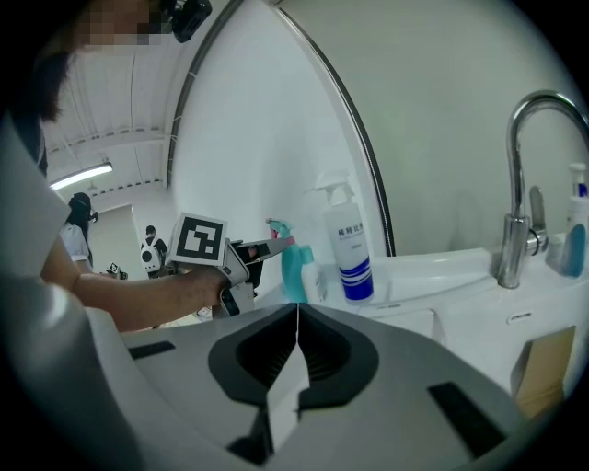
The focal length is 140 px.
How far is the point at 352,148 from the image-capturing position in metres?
0.287

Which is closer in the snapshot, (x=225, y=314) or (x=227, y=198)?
(x=225, y=314)

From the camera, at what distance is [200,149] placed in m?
0.783

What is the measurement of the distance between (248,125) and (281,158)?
0.771 feet

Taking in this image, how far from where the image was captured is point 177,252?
132 millimetres

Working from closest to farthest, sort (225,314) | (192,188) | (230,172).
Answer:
(225,314), (230,172), (192,188)

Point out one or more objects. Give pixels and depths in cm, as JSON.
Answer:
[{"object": "spray bottle", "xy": [295, 269], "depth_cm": 29.7}]

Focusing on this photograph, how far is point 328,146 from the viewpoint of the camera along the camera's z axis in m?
0.288

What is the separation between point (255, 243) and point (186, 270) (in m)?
0.112

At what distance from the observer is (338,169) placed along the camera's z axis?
0.951 ft

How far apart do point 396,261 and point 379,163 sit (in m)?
0.317

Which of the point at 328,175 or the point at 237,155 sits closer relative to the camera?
the point at 328,175

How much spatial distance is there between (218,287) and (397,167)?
0.530 m

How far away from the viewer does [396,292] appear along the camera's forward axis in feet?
0.682

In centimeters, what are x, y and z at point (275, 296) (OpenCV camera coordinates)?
(-5.3, 16.0, 34.0)

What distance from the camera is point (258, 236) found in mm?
556

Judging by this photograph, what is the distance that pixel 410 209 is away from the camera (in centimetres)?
35.3

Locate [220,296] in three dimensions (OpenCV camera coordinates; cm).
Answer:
(-10.6, 8.7, 17.2)
